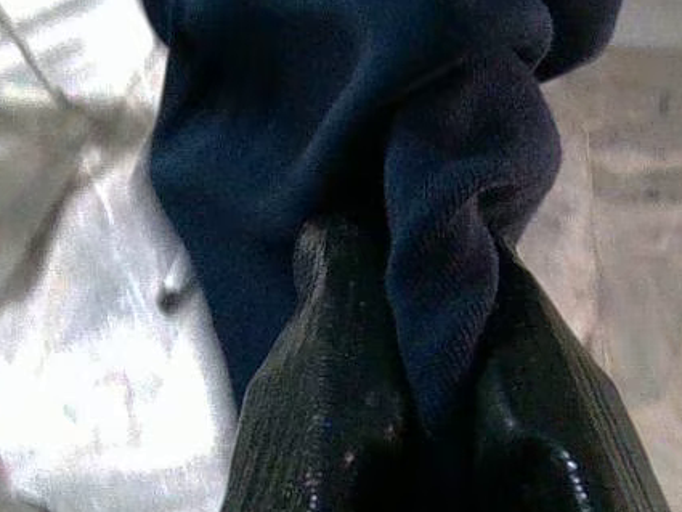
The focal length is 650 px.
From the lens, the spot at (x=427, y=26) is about 3 inches away.
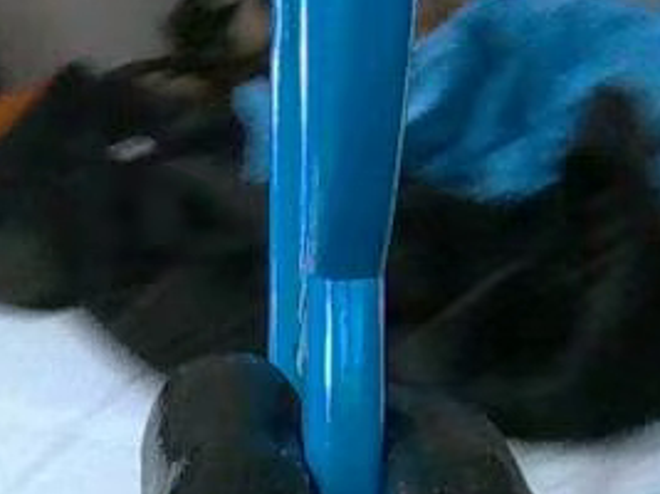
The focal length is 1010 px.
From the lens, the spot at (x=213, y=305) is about 13 inches away.
